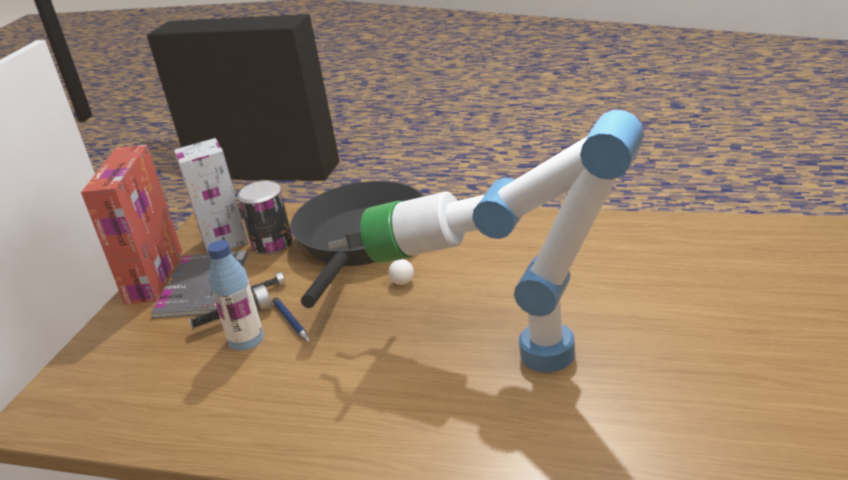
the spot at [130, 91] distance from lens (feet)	16
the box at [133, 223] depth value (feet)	4
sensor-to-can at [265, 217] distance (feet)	5
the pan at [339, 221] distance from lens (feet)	5
